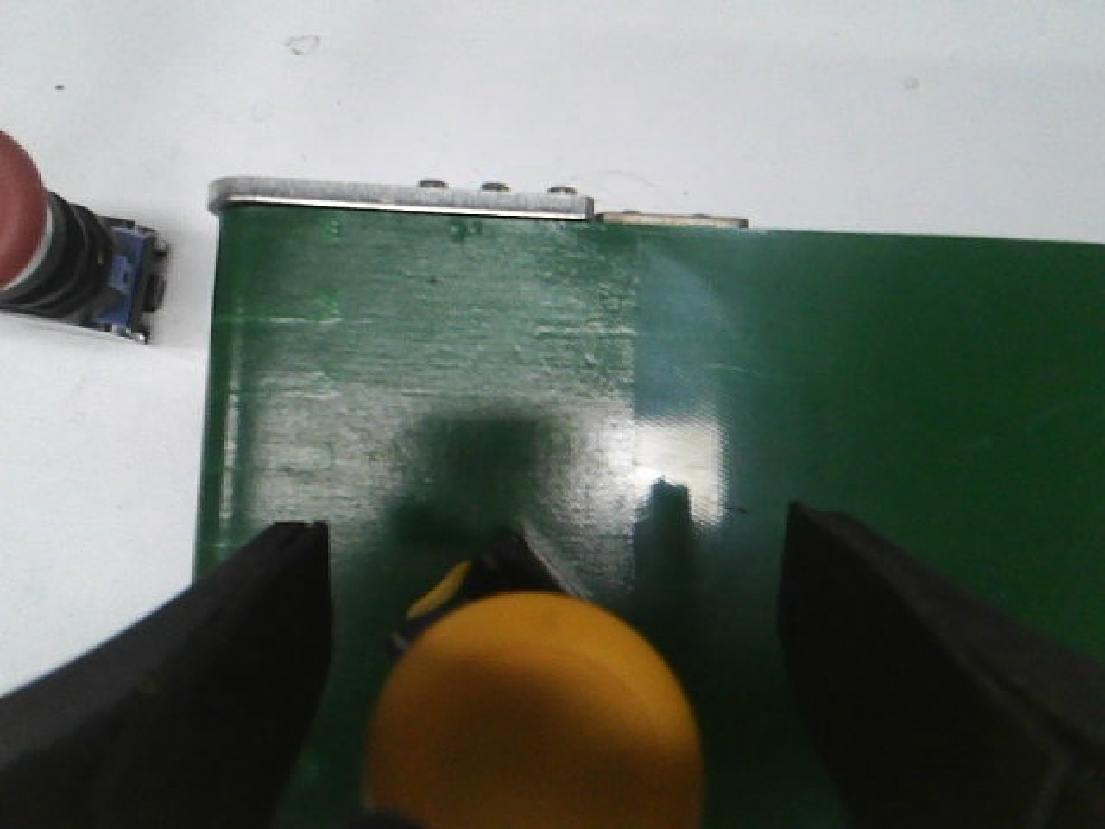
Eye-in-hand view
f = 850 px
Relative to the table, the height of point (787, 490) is 7.1 cm.
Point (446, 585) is 7.2 cm above the table.
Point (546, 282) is 7.1 cm above the table.
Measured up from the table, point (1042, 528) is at 7.1 cm.
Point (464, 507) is 7.0 cm above the table.
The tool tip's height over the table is 12.6 cm.
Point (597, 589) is 7.0 cm above the table.
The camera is 24.5 cm above the table.
